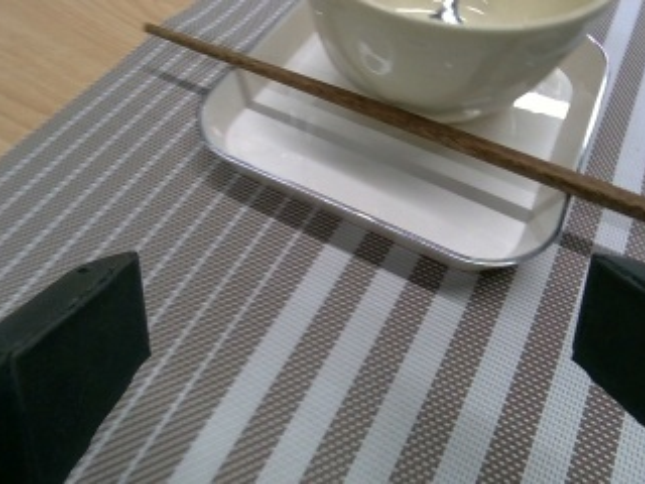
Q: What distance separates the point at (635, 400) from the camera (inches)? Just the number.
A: 3.0
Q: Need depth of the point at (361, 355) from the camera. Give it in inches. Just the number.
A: 5.8
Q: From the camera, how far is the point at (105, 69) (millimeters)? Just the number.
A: 226
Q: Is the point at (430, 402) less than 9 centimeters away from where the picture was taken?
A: no
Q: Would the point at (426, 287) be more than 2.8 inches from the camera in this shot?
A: yes
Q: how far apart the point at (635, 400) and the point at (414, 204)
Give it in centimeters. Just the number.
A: 11.1
